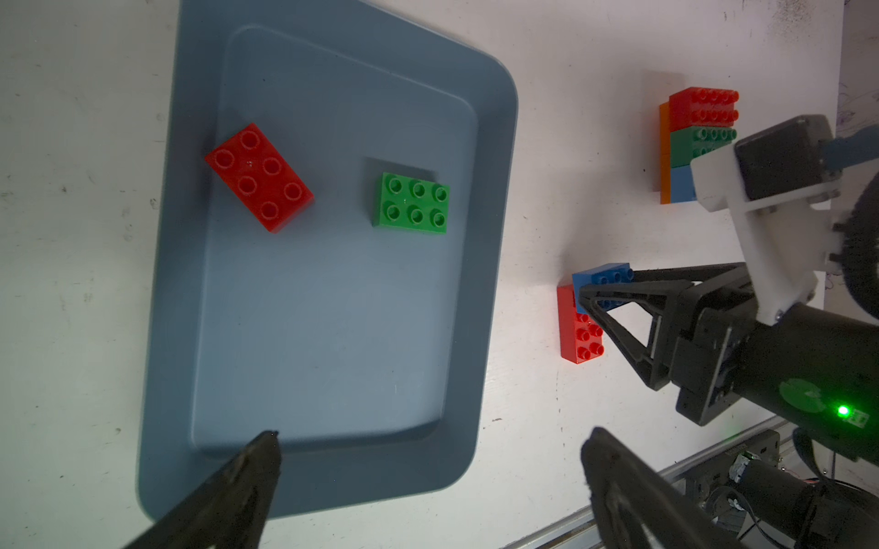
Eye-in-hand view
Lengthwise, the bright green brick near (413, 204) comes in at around 4.9 cm.
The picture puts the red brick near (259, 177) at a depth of 17.1 cm.
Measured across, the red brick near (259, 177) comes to 3.1 cm.
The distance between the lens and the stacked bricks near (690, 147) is 28.6 cm.
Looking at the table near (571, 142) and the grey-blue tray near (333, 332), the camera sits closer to the grey-blue tray.
